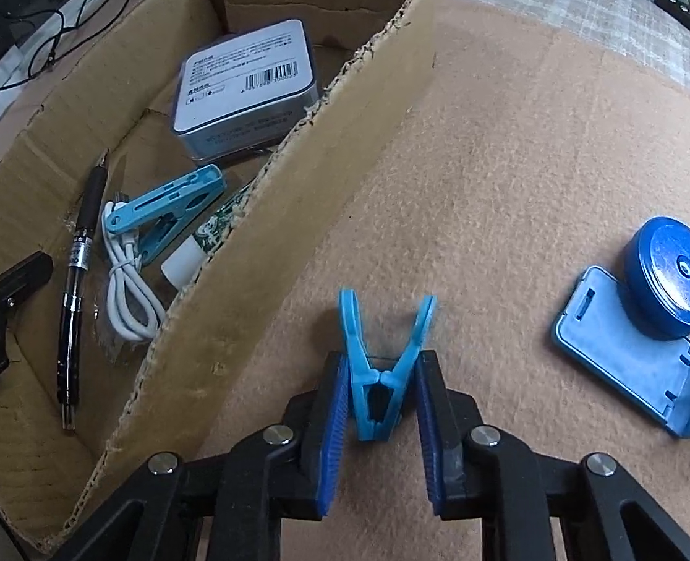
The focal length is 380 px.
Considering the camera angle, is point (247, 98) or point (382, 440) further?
point (247, 98)

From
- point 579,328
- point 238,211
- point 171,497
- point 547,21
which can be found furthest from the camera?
point 547,21

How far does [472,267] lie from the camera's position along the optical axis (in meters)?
0.14

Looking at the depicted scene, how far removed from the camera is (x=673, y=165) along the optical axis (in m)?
0.13

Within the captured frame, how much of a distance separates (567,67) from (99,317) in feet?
0.91

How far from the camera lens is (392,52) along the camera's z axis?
0.11 metres

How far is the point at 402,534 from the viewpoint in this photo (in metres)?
0.11

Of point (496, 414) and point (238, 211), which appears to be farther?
point (496, 414)

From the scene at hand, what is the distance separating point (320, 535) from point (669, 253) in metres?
0.17

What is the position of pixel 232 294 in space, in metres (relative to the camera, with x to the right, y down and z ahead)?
(-0.029, 0.004, 0.096)

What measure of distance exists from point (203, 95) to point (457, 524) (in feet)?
0.65

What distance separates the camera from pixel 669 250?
0.11 metres

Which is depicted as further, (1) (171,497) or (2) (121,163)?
(2) (121,163)

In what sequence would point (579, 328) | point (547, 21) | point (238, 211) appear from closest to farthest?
point (238, 211) → point (579, 328) → point (547, 21)

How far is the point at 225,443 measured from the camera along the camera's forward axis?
12.9cm

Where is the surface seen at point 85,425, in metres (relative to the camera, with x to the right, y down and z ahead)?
(-0.120, 0.067, 0.135)

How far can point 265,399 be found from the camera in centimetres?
13.2

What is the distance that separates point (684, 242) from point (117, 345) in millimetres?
242

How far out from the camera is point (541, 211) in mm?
138

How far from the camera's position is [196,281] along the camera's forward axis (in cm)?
7.8

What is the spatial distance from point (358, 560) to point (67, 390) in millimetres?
138

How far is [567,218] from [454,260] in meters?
0.05

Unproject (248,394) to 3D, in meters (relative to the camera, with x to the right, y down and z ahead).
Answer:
(-0.036, 0.042, 0.134)
